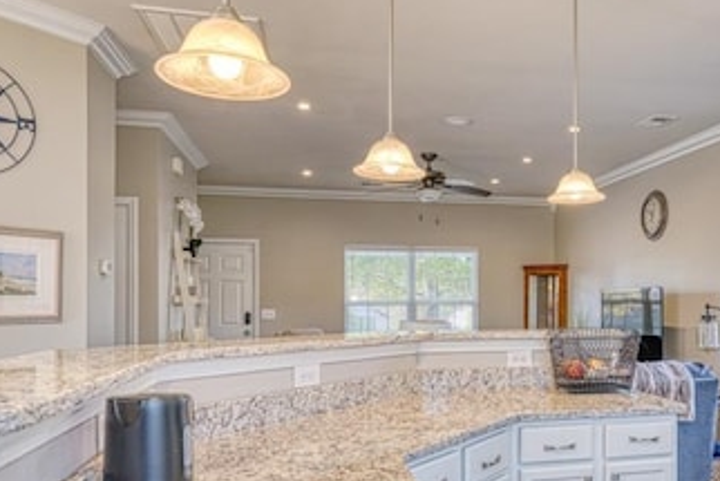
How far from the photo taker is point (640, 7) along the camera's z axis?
324 cm

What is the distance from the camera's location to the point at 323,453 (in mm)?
1894

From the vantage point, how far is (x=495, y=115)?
5.19m

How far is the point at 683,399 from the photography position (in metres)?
4.05

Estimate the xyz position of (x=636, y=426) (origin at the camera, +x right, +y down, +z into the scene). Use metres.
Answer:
(1.09, 0.73, 2.45)

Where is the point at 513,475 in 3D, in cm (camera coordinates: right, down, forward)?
(57, 88, 239)

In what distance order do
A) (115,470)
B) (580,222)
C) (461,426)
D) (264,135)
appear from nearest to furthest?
(115,470)
(461,426)
(264,135)
(580,222)

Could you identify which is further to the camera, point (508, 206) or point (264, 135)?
point (508, 206)

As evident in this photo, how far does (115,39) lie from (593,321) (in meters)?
5.61

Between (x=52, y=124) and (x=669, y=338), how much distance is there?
4963 mm

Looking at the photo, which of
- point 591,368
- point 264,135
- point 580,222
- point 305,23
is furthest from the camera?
point 580,222

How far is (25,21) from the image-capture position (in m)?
3.76

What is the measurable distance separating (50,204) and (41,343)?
689mm

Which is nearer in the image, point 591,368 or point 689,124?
point 591,368

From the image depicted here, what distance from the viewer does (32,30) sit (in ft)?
12.5

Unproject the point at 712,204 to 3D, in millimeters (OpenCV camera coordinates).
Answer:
(2959, -319, 5314)

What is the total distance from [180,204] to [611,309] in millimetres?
4150

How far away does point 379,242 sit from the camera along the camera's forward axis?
871 centimetres

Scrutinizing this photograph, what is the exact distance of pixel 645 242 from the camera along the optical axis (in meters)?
6.45

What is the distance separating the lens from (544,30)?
358 cm

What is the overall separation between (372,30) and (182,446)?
2.86 meters

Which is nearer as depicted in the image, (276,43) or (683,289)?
(276,43)

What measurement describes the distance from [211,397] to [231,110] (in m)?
3.64
